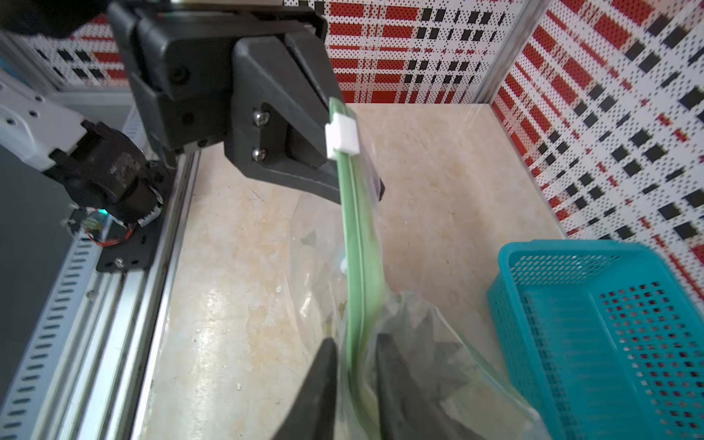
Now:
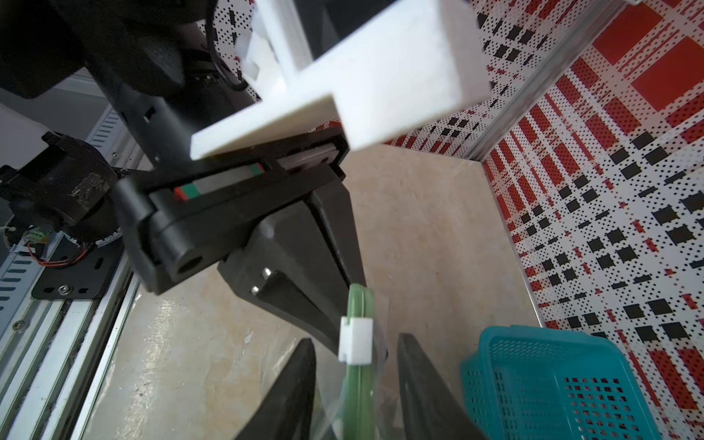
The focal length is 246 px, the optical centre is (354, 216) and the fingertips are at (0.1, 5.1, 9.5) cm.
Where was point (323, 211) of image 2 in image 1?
[297, 49]
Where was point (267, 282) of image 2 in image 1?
[263, 141]
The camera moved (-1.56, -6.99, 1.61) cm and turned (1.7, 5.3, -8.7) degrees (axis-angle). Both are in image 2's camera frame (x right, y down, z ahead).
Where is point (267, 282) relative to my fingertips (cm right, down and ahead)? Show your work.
Same point in image 1: (263, 141)
Lens distortion: small
Without the rotation = (263, 141) rotated by (-1.7, -5.3, 8.7) degrees = (250, 131)
Disparity in y = 131 - 282 = -151 px
Pixels from centre = 131 - 216 = -85 px
Depth = (focal length * move down - pixels from centre * move ahead) / disparity = (246 * (-6.99) - (-85) * 1.61) / (-151) = (-1719.54 - (-136.85)) / (-151) = -1582.69 / (-151) = 10.5 cm
Right of the camera: about -3.7 cm
Down from the camera: about 2.6 cm
Offset = (right, down, depth) - fingertips = (-3.7, 2.6, 10.5) - (0.1, 5.1, 9.5) = (-3.8, -2.5, 1.0) cm
If I closed now, would that point be between the fingertips? no
